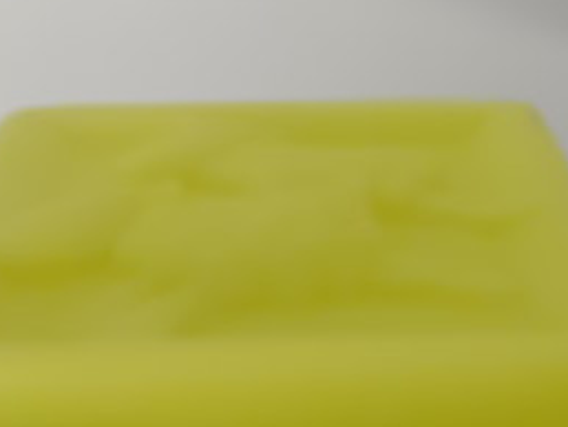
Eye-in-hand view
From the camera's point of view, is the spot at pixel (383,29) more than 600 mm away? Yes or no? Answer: No
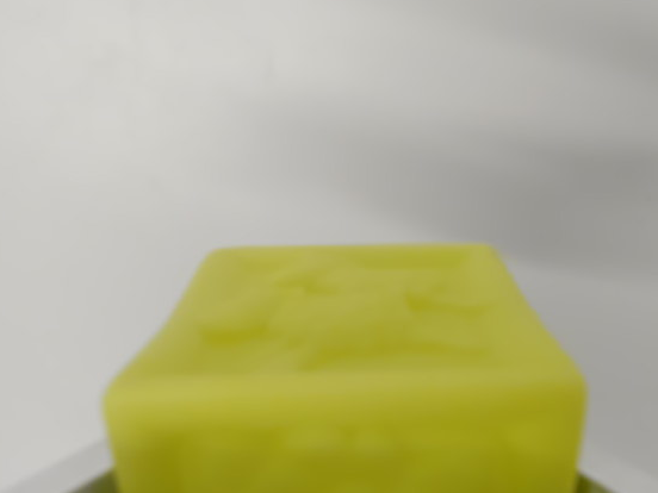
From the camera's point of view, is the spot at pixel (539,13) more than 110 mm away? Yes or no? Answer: Yes
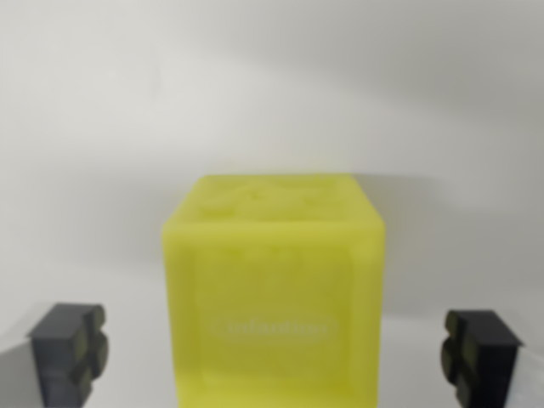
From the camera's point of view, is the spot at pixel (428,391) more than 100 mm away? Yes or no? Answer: Yes
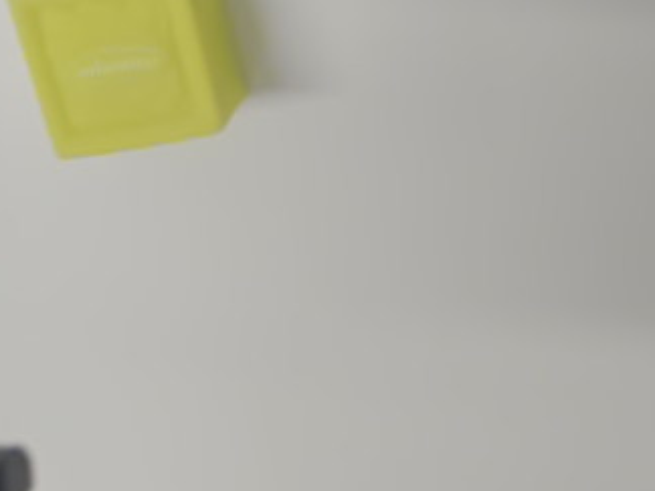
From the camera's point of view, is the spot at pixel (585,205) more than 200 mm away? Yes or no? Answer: Yes
